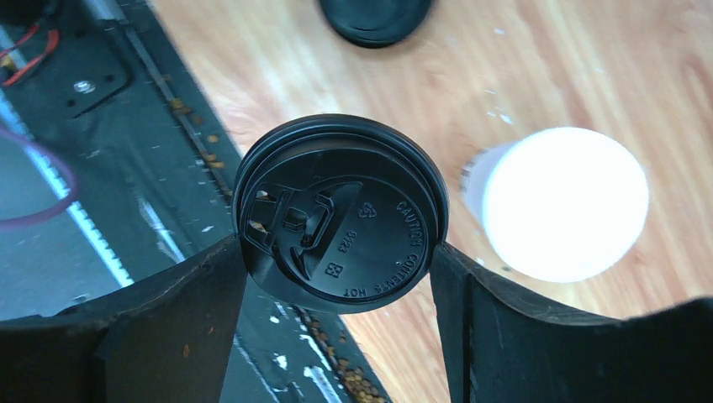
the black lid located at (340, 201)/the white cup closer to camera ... black lid
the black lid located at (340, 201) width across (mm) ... 83
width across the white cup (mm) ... 92
